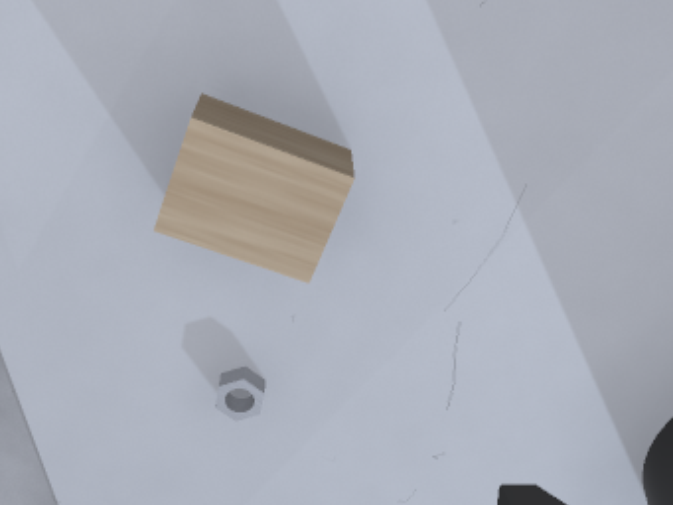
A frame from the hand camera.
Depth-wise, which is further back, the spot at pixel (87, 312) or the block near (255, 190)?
The spot at pixel (87, 312)
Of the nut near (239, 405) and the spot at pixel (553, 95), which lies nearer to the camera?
The spot at pixel (553, 95)
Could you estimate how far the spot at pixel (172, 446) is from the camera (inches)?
9.9 inches
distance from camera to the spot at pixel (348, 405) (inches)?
9.7 inches
